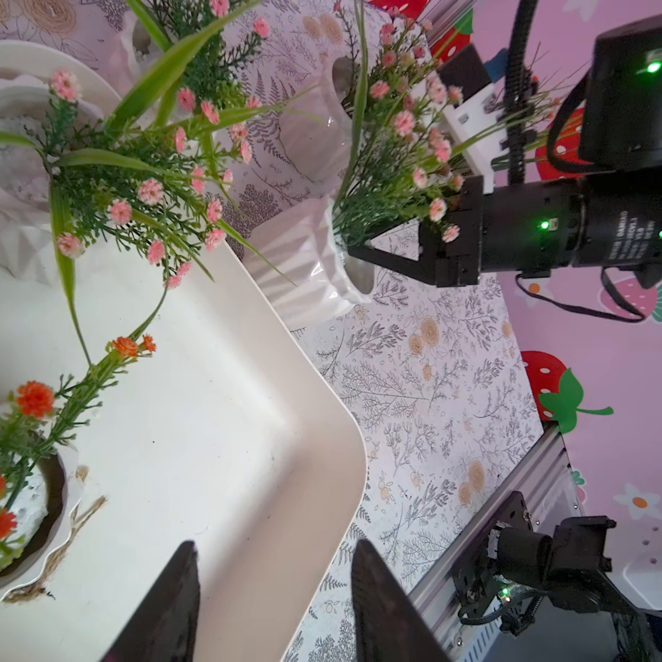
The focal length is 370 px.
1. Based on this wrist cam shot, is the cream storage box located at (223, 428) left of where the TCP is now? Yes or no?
Yes.
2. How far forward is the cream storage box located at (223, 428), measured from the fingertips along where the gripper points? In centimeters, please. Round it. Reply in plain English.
In the gripper's forward direction, the gap from the tips to the cream storage box located at (223, 428) measures 19 cm.
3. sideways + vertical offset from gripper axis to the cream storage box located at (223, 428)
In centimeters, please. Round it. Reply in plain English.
The sideways and vertical offset from the gripper's axis to the cream storage box located at (223, 428) is 5 cm left and 12 cm down.
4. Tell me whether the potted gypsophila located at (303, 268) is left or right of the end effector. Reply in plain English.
To grasp the potted gypsophila located at (303, 268), the jaws have to slide right.
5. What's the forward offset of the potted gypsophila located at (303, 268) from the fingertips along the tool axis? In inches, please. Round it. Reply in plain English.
The gripper's remaining advance to be level with the potted gypsophila located at (303, 268) is 8 in.
